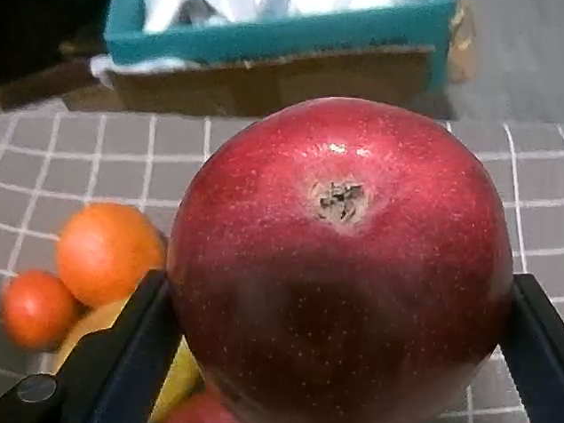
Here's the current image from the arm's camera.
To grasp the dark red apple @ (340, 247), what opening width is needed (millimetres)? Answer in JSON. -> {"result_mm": 62}
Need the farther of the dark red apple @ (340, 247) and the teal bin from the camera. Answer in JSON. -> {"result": "teal bin"}
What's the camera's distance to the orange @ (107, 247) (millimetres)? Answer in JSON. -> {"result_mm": 267}
